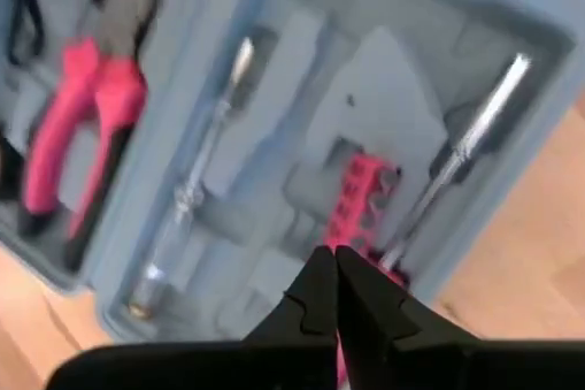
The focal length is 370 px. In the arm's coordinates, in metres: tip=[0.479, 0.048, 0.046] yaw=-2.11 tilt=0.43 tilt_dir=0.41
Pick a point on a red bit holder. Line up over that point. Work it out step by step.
Red bit holder: pixel (371, 174)
Going straight down, the gripper lands at: (370, 241)
Gap right in the image: about 0.000 m
Gap up in the image: about 0.027 m
Image right, in the arm's axes = (cos(yaw), sin(yaw)) = (cos(-2.11), sin(-2.11)) = (-0.513, -0.858)
Image up, in the arm's axes = (-sin(yaw), cos(yaw)) = (0.858, -0.513)
Move = gap right * image right + gap up * image up = 0.000 * (-0.513, -0.858) + 0.027 * (0.858, -0.513) = (0.023, -0.014) m
Goal = tip + move = (0.479, 0.048) + (0.023, -0.014) = (0.502, 0.034) m
Distance to move = sqrt(0.023^2 + (-0.014)^2) = 0.027 m
Lined up before the move (within 0.02 m)? 0.027 >= 0.02, so no
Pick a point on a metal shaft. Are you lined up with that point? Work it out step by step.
Metal shaft: pixel (492, 108)
Going straight down, the gripper lands at: (370, 241)
Gap right in the image: about 0.043 m
Gap up in the image: about 0.051 m
Image right, in the arm's axes = (cos(yaw), sin(yaw)) = (cos(-2.11), sin(-2.11)) = (-0.513, -0.858)
Image up, in the arm's axes = (-sin(yaw), cos(yaw)) = (0.858, -0.513)
Move = gap right * image right + gap up * image up = 0.043 * (-0.513, -0.858) + 0.051 * (0.858, -0.513) = (0.022, -0.063) m
Goal = tip + move = (0.479, 0.048) + (0.022, -0.063) = (0.501, -0.015) m
Distance to move = sqrt(0.022^2 + (-0.063)^2) = 0.067 m
Lined up (within 0.02 m)? 0.067 >= 0.02, so no
